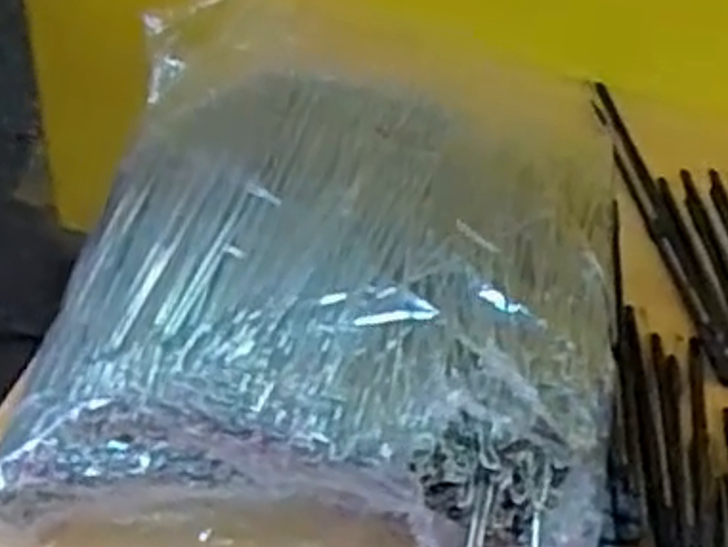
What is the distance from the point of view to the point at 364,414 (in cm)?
37.2

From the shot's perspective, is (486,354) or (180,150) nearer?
(486,354)

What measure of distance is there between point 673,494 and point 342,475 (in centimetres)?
12.3

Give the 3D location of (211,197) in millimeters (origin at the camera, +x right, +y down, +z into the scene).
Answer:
(-55, -27, 425)

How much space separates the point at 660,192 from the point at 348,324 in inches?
8.16

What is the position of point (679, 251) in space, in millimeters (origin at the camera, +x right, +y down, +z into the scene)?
(133, -9, 511)

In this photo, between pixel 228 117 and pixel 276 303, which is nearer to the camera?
pixel 276 303

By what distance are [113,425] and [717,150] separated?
13.26 inches

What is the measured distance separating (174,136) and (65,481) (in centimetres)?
15.4

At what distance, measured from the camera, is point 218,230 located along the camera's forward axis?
0.411 meters

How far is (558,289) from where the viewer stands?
435mm

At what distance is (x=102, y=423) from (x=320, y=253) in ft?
0.312

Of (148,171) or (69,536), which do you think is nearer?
(69,536)

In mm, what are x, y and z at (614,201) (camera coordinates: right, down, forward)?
(108, -31, 521)

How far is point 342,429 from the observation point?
370 millimetres

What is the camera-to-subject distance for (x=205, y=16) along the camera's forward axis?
0.519m

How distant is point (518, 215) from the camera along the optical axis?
452 mm

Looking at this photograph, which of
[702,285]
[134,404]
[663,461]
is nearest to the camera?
[134,404]

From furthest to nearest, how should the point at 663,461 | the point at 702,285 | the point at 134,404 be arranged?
the point at 702,285 > the point at 663,461 > the point at 134,404

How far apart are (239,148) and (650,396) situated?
0.180 meters

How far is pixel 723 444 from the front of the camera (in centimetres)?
44.1

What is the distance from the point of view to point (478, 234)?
0.436m

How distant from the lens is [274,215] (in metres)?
0.414
